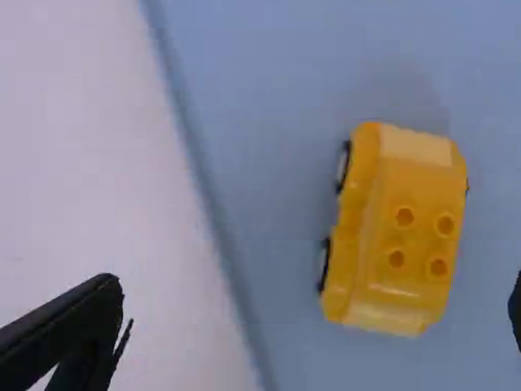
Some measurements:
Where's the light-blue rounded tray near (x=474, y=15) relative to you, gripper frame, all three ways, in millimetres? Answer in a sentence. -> Measured from the fingertips in the gripper frame, the light-blue rounded tray lies 87 mm to the right, 38 mm up and 167 mm forward.
